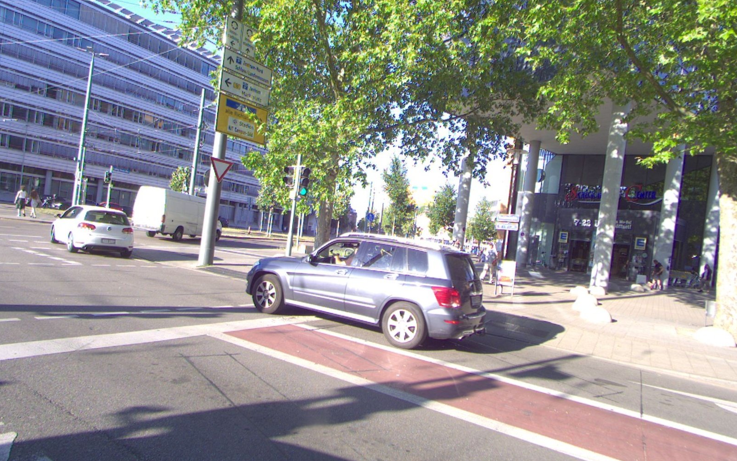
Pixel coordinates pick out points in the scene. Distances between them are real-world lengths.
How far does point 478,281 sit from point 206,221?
76.0ft

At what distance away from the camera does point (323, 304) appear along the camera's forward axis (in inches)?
302

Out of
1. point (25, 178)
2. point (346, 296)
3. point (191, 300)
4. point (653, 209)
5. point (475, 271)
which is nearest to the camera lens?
point (475, 271)

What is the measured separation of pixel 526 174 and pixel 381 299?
3147cm

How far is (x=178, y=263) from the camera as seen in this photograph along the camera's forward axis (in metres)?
14.7

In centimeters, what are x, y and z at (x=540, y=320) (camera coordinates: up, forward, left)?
(-207, 1105, -414)

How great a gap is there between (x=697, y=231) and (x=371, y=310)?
35607 mm

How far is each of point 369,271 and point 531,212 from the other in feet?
101

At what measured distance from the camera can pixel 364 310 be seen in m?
7.29

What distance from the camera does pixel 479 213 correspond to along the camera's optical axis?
53.4 metres

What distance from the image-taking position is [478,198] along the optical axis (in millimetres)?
54147

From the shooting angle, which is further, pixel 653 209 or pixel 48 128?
pixel 48 128

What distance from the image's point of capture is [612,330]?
10888mm

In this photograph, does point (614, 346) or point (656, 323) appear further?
point (656, 323)

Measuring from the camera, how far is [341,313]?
291 inches

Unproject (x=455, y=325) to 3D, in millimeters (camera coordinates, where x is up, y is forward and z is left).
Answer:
(-1307, 6565, -1255)

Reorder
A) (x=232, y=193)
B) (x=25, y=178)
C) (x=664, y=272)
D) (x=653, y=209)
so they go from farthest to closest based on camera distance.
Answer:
(x=232, y=193), (x=25, y=178), (x=653, y=209), (x=664, y=272)

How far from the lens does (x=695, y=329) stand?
13.4 meters

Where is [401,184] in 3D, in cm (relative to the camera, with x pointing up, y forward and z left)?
(366, 3792, -268)

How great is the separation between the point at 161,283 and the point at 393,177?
29.8 metres

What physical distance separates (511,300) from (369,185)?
6.40 metres

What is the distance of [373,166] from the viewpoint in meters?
15.9

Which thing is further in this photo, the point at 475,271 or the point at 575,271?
the point at 575,271
